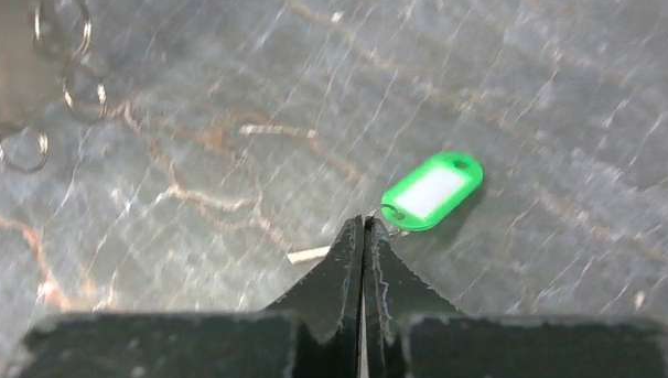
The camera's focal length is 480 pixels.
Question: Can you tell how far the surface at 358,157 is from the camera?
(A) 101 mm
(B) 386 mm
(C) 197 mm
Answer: C

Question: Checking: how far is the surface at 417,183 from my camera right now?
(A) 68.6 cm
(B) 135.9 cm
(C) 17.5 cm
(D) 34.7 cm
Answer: C

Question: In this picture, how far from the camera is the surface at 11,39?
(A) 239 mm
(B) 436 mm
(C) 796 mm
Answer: A

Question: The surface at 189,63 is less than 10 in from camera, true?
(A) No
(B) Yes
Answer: B

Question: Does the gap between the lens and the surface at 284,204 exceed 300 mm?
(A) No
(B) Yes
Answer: A

